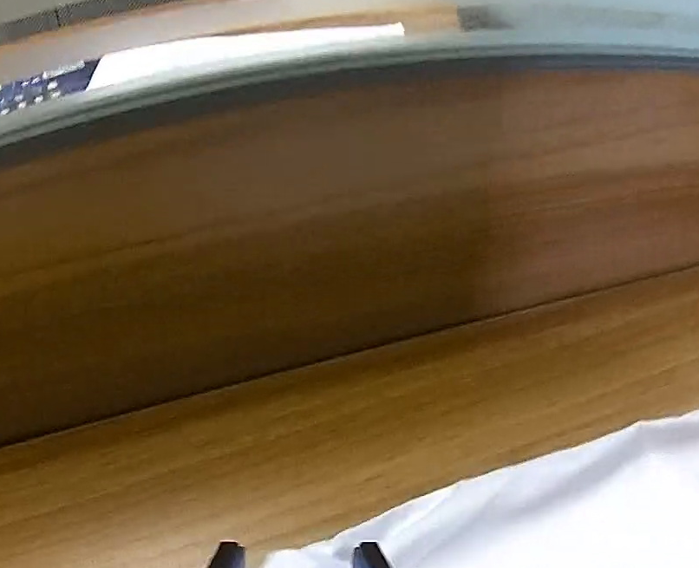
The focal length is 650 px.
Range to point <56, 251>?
Around 0.219 m
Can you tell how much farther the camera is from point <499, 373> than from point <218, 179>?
Around 0.057 m
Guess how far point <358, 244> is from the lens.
Around 0.269 m
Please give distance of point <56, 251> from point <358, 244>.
Around 0.120 m
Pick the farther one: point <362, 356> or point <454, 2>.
Point <362, 356>
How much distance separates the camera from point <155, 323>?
Around 0.255 m
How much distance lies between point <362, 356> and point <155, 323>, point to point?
Around 0.094 m
